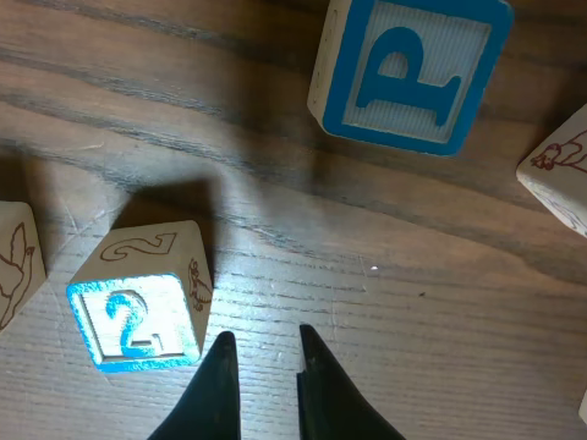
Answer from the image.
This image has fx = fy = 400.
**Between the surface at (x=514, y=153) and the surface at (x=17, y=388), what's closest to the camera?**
the surface at (x=514, y=153)

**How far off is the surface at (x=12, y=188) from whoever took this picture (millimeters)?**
111 mm

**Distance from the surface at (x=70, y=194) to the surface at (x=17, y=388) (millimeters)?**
88 mm

